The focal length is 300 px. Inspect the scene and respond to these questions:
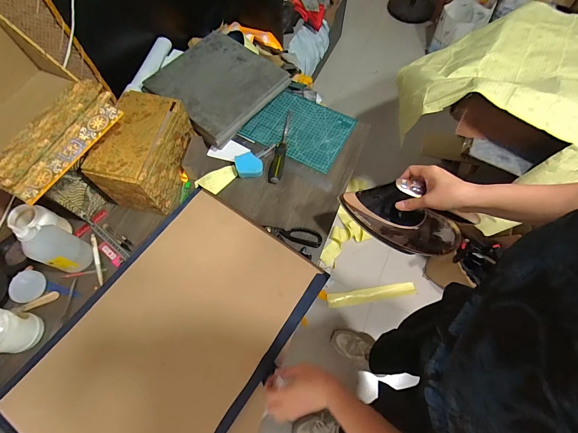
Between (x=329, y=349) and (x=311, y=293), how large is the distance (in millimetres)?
806

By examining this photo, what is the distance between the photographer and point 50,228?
626mm

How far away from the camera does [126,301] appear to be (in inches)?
25.09

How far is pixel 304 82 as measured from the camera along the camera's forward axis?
1309mm

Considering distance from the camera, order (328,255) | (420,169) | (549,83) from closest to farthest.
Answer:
(420,169), (549,83), (328,255)

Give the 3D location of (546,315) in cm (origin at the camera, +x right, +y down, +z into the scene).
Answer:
(20.5, 7.8, 24.0)

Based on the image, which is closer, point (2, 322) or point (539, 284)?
point (539, 284)

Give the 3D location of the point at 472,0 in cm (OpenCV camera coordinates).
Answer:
(117.0, -138.4, 193.3)

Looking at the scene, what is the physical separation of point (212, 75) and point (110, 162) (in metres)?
0.393

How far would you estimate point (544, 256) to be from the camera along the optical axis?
0.279 m

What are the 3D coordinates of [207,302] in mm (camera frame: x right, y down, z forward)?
(-175, 185, 647)

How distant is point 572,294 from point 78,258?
822mm

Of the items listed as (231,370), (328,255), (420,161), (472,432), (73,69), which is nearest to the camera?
(472,432)

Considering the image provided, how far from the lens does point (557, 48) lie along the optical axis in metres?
1.015

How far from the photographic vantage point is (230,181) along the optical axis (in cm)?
81.6

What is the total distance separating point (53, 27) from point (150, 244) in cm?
50.7

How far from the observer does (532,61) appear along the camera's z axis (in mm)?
1004

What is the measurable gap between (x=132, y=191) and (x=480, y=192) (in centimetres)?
68.1

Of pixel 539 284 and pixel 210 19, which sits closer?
pixel 539 284

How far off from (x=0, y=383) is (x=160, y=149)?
1.868ft

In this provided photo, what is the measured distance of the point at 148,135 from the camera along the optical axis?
2.208 ft

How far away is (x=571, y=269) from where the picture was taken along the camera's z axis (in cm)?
24.5

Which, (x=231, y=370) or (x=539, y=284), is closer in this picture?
(x=539, y=284)
